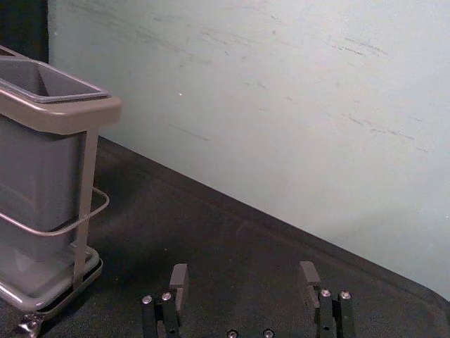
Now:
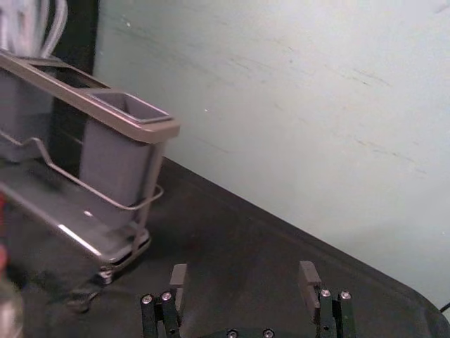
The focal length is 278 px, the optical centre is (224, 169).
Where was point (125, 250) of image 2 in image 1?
[62, 286]
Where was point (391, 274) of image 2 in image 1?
[392, 262]
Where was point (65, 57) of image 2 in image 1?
[12, 42]
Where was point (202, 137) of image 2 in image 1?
[178, 125]
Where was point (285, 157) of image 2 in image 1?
[272, 142]
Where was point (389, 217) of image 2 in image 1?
[389, 201]
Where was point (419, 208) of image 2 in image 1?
[421, 190]
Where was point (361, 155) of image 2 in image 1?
[356, 135]
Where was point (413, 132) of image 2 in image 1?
[414, 107]
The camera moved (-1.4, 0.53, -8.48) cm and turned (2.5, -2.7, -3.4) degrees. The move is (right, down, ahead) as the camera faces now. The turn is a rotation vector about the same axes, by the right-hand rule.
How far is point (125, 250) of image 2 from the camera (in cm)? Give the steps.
Same point in image 1: (62, 286)
Lens distortion: small
Corrected for the turn = (62, 286) rotated by (-2.5, 2.7, 3.4) degrees = (69, 288)
Disparity in x = 69 - 125 = -56 px
Pixels from centre = 69 - 224 = -155 px
Depth = (focal length * move right - pixels from centre * move ahead) / disparity = (278 * (-1.4) - (-155) * (-8.48)) / (-56) = (-389.2 - 1314.4) / (-56) = -1703.6 / (-56) = 30.4 cm
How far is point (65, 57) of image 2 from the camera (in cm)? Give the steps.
Same point in image 1: (12, 42)
Lens distortion: small
Corrected for the turn = (12, 42) rotated by (-2.5, 2.7, 3.4) degrees = (43, 49)
Disparity in x = 43 - 65 = -22 px
Pixels from centre = 43 - 224 = -181 px
Depth = (focal length * move right - pixels from centre * move ahead) / disparity = (278 * (-1.4) - (-181) * (-8.48)) / (-22) = (-389.2 - 1534.88) / (-22) = -1924.08 / (-22) = 87.5 cm
